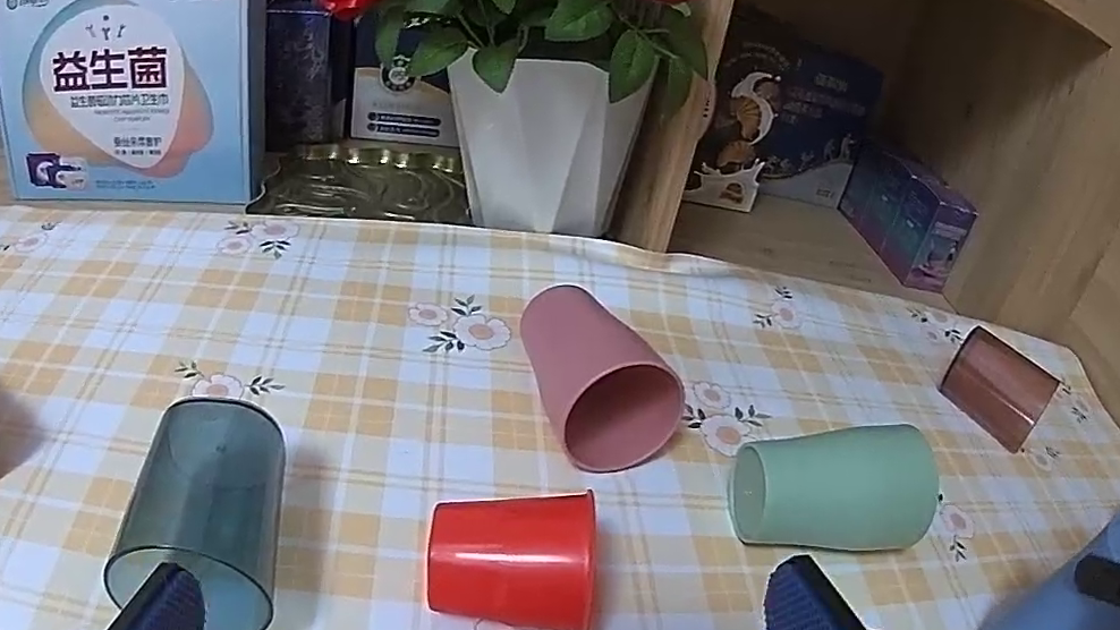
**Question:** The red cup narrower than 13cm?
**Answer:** Yes.

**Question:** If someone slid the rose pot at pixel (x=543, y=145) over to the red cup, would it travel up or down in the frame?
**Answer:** Down.

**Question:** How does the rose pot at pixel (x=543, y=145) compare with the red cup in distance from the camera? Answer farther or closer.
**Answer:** Farther.

